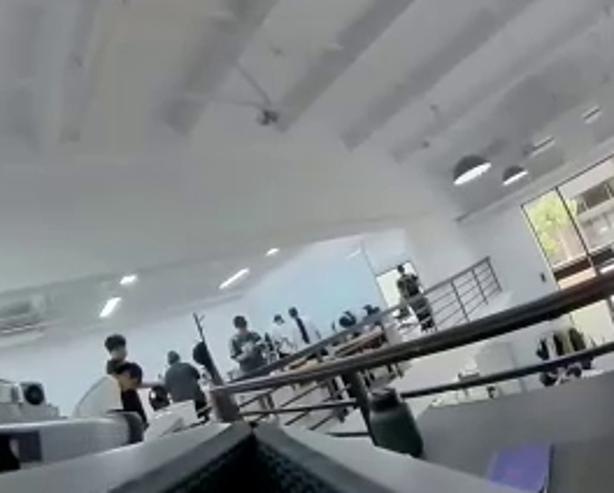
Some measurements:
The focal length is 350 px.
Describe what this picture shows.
A tilted, slightly blurry view of a bright indoor space with a white ceiling, dark metal railings, hanging lamps, a large window on the right, and several people standing around tables in the background.
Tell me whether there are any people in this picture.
Yes, there are several.
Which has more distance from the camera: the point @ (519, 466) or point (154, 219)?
point (154, 219)
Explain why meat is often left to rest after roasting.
Resting lets the juices settle and redistribute, so less liquid runs out when the meat is cut.
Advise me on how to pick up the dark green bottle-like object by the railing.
Grip it gently around the middle of its body, keep it upright, and lift it clear of the railing before moving it away.
